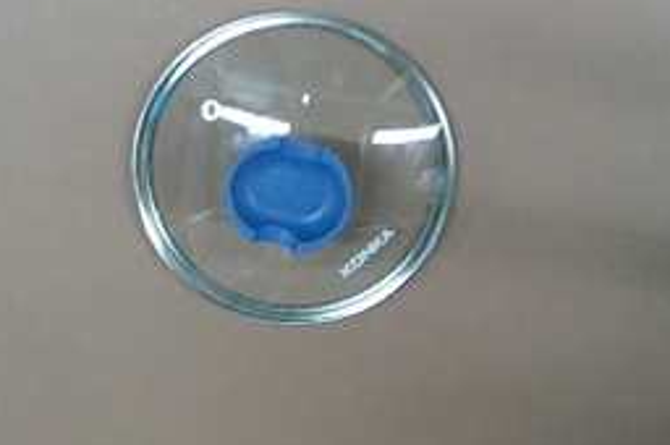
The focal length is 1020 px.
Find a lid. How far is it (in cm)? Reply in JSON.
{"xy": [294, 168], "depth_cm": 49.3}
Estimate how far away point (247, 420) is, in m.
0.58
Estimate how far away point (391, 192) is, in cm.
55.3
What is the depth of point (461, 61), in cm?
54.0
